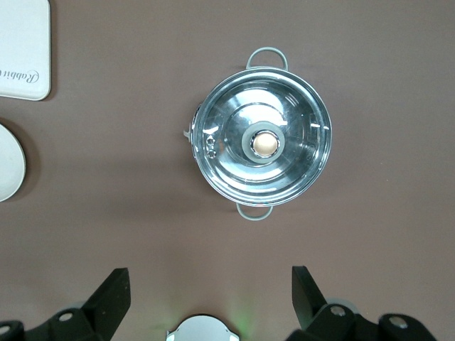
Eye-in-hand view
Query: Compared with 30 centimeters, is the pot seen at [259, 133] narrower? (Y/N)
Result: Y.
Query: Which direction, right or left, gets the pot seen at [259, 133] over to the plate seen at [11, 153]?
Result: Left.
